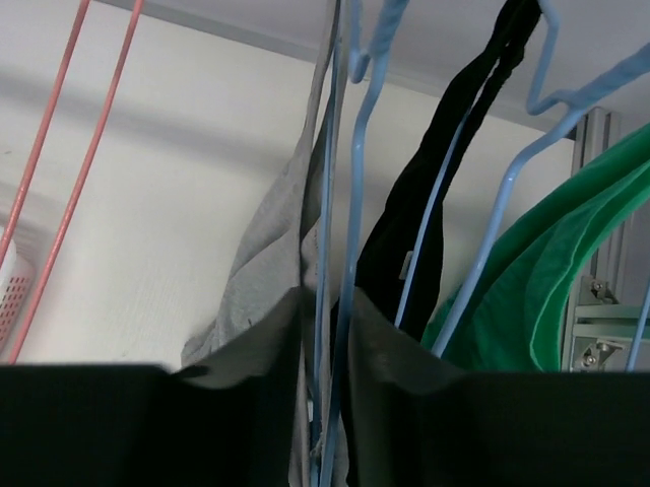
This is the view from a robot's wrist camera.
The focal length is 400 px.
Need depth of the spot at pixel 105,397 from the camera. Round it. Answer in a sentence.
From where the picture was taken, the spot at pixel 105,397 is about 0.03 m away.
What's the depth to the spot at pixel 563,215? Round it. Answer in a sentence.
The spot at pixel 563,215 sits 0.34 m from the camera.
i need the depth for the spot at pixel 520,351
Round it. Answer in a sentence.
The range from the camera to the spot at pixel 520,351 is 0.31 m.
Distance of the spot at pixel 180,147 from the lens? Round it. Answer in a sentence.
Judging by eye, the spot at pixel 180,147 is 0.55 m from the camera.
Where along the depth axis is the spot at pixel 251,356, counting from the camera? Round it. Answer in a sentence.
The spot at pixel 251,356 is at a depth of 0.08 m.
